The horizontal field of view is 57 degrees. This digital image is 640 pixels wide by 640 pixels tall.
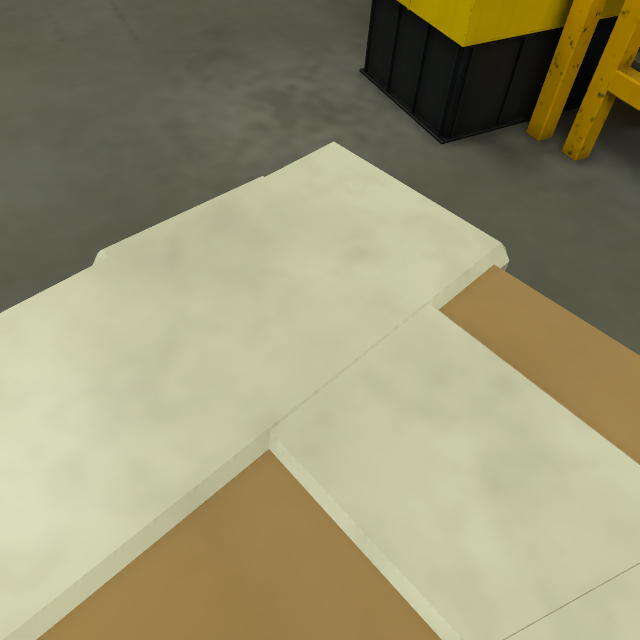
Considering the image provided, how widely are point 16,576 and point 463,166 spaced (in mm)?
1137

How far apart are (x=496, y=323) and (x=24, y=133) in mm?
1207

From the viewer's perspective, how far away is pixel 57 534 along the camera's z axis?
0.102 metres

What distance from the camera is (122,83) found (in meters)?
1.264

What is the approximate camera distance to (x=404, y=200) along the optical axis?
0.169 meters

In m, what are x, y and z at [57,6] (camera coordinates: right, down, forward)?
(-0.673, -0.804, 1.497)

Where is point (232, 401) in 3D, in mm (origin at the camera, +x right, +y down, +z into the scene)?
(-18, 17, 121)

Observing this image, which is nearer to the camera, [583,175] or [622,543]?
[622,543]

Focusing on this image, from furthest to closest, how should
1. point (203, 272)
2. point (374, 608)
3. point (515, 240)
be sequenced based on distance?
1. point (515, 240)
2. point (203, 272)
3. point (374, 608)

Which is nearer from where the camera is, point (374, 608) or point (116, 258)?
point (374, 608)

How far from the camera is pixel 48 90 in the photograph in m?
1.228

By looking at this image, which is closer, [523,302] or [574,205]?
[523,302]

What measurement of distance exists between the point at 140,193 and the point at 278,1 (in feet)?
2.918

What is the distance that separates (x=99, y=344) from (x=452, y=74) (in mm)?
1097

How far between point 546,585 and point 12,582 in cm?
9.0

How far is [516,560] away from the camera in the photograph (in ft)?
0.340

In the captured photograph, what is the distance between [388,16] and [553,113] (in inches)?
15.43

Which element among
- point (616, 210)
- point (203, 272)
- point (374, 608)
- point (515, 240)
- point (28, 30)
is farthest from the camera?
point (28, 30)

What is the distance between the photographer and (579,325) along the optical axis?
144mm

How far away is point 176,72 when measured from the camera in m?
1.308

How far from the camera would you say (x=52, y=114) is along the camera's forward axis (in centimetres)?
116.9

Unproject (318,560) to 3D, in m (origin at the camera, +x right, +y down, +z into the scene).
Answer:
(0.000, 0.043, 0.104)

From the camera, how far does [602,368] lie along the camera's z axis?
0.136 m
